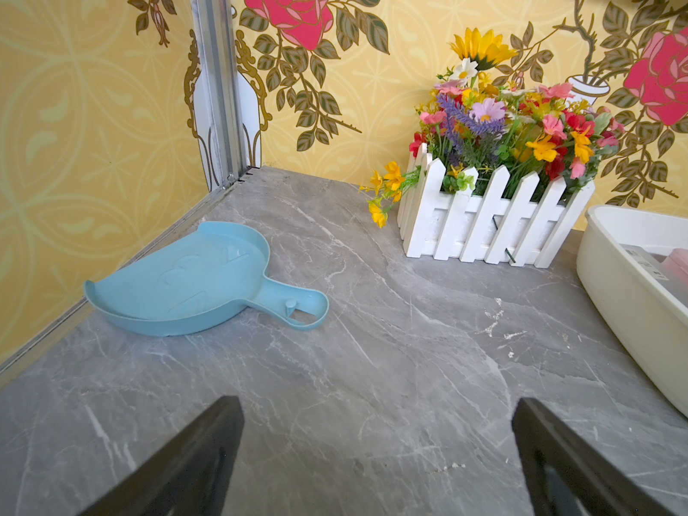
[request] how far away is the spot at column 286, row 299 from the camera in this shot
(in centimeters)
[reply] 25.4 cm.
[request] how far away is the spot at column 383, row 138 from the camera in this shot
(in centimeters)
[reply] 47.8 cm.
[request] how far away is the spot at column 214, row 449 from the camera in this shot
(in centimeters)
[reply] 9.0 cm.
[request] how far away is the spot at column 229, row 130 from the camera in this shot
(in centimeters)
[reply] 49.7 cm.
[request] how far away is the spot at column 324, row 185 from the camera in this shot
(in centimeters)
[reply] 49.0 cm.
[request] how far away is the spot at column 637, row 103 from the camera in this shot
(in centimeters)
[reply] 38.2 cm.
